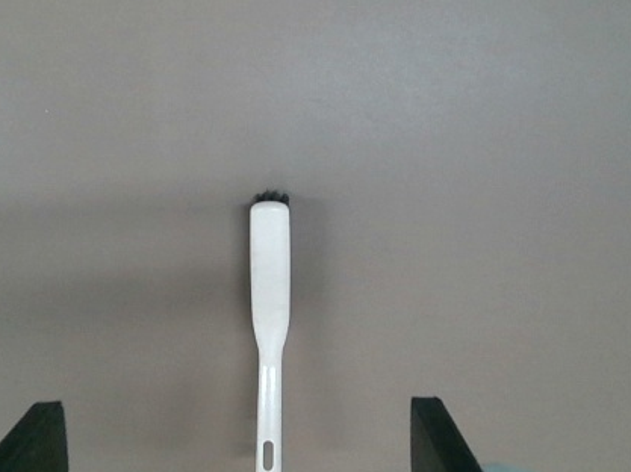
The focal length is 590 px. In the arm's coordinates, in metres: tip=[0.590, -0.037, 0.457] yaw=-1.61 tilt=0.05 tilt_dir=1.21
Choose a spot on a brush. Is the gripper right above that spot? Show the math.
Brush: pixel (268, 212)
Spot straight below the gripper: (282, 214)
Error right in the image ≈ -0.014 m
Error up in the image ≈ 0.001 m
Image right, in the arm's axes = (cos(yaw), sin(yaw)) = (cos(-1.61), sin(-1.61)) = (-0.039, -0.999)
Image up, in the arm's axes = (-sin(yaw), cos(yaw)) = (0.999, -0.039)
Move = error right × image right + error up × image up = -0.014 × (-0.039, -0.999) + 0.001 × (0.999, -0.039) = (0.002, 0.014) m
Goal = tip + move = (0.590, -0.037) + (0.002, 0.014) = (0.592, -0.023) m
Length of the move = √(0.002² + 0.014²) = 0.014 m
Lined up (within 0.02 m)? 0.014 < 0.02, so yes
